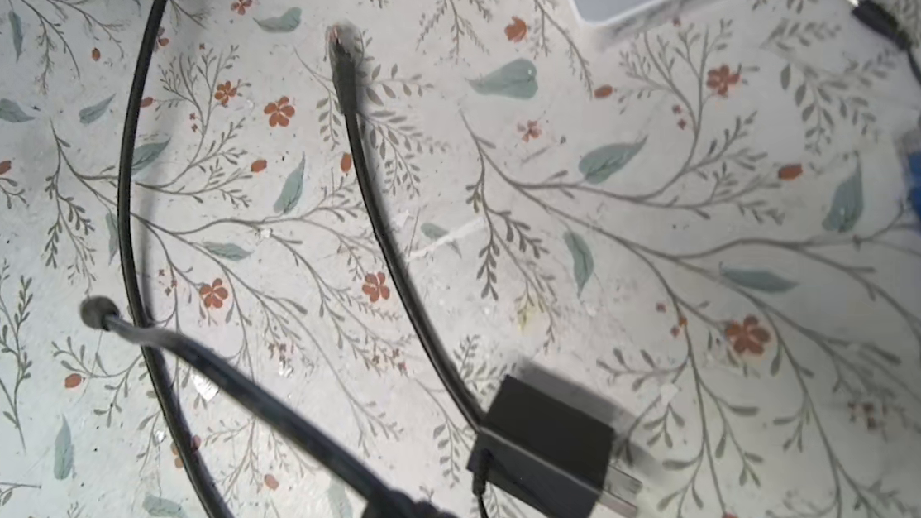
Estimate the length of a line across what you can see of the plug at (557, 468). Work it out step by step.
True size ≈ 4.2 cm
Edge pixels: (541, 512), (581, 410)
Size in the image = √((581 - 541)² + (512 - 410)²) = 110 px
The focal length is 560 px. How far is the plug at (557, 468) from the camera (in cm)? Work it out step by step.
Depth = focal length × true size / size in the image = 560 × 4.2 / 110 = 21.4 cm
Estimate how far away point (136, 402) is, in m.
0.290
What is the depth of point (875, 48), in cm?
23.9
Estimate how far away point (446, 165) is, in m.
0.274
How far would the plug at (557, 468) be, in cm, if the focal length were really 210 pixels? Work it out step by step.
Depth = focal length × true size / size in the image = 210 × 4.2 / 110 = 8.0 cm
